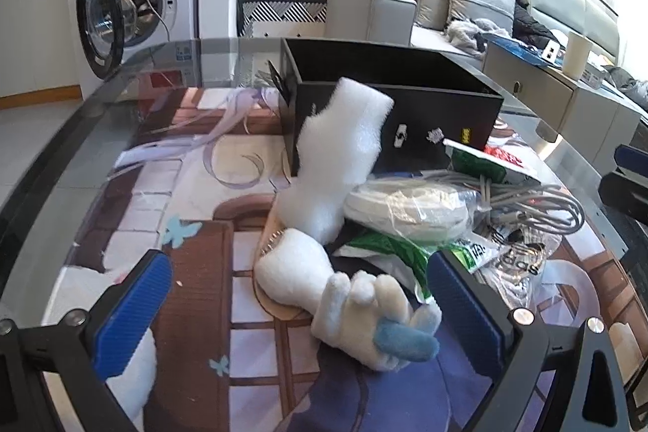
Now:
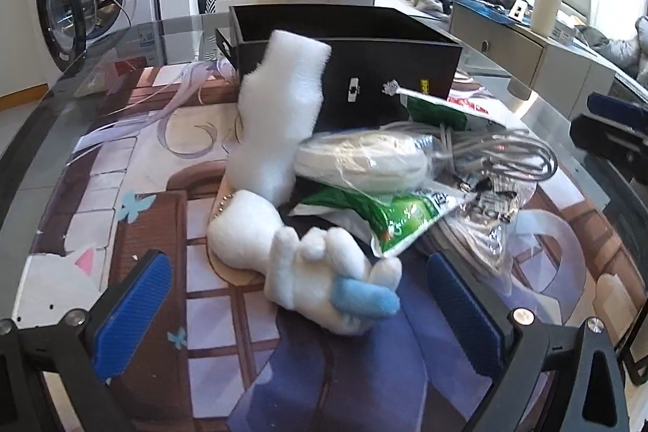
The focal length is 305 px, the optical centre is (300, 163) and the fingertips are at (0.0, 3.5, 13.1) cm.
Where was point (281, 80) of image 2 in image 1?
[344, 128]
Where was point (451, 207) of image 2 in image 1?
[487, 259]
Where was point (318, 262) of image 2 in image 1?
[366, 306]
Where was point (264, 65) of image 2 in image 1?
[327, 110]
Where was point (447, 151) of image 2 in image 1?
[486, 204]
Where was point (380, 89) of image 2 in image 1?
[425, 136]
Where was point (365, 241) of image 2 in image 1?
[407, 286]
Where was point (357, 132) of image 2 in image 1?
[403, 180]
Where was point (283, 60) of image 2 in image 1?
[347, 109]
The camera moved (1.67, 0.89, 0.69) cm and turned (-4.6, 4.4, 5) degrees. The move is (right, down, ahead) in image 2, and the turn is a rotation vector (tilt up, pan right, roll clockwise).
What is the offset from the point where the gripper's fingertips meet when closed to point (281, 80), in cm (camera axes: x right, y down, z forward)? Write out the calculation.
Match in image 1: (344, 128)
Lens distortion: small
With the camera's turn undone = (344, 128) rotated by (4.6, -4.4, -5) degrees = (316, 101)
Parallax in x = 316 - 281 = 35 px
Pixels from centre = 316 - 300 = 16 px
Depth = (focal length · move right - pixels from centre · move ahead) / parallax = (305 · 1.67 - 16 · 0.69) / 35 = (509.35 - 11.04) / 35 = 498.31 / 35 = 14.2 cm
Right of the camera = (x - centre x) · depth / focal length = (281 - 300) · 14.2 / 305 = -0.9 cm
Down from the camera = (y - centre y) · depth / focal length = (80 - 163) · 14.2 / 305 = -3.9 cm
From the fingertips = (right, down, depth) - fingertips = (-0.9, -3.9, 14.2) - (0.0, 3.5, 13.1) = (-0.9, -7.4, 1.1) cm
Between the fingers? no
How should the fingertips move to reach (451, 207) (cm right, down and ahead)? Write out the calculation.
Match in image 1: (487, 259)
Lens distortion: too large to triangulate
Depth by eye ≈ 13.8 cm
Right of the camera ≈ 7.6 cm
Down from the camera ≈ 2.2 cm
From the fingertips = (right, down, depth) - fingertips = (7.6, 2.2, 13.8) - (0.0, 3.5, 13.1) = (7.6, -1.3, 0.7) cm
Between the fingers? no
